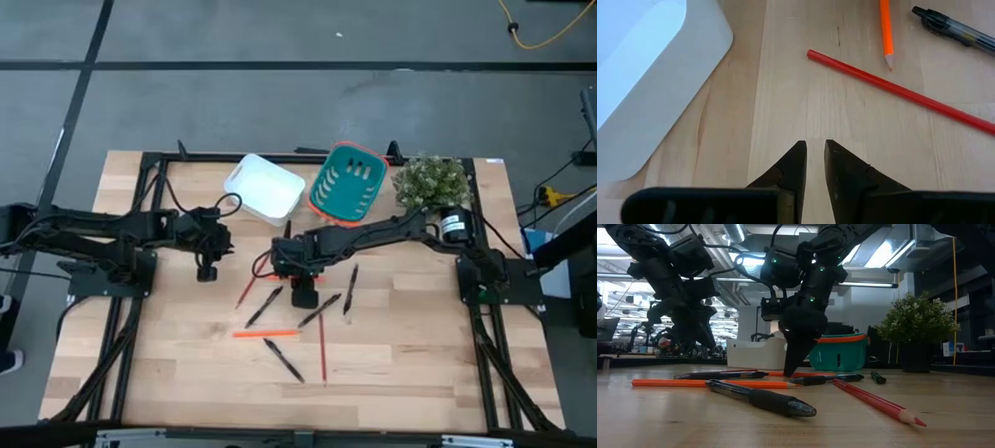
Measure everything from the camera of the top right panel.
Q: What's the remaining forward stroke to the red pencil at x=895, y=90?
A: Looks like 6.1 centimeters.
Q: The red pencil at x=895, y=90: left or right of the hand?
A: The answer is right.
